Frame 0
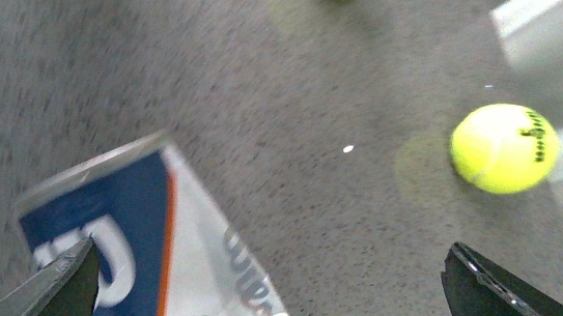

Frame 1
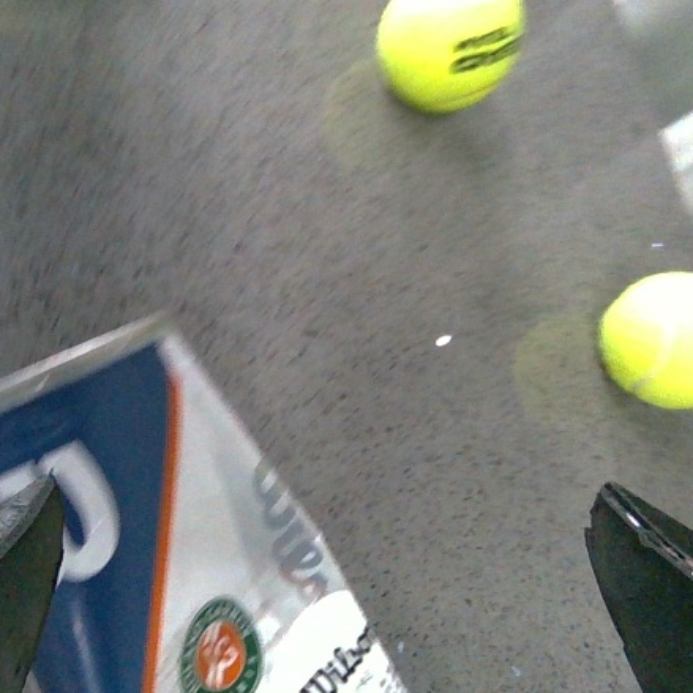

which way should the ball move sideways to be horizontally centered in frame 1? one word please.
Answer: left
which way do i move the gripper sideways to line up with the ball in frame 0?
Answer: right
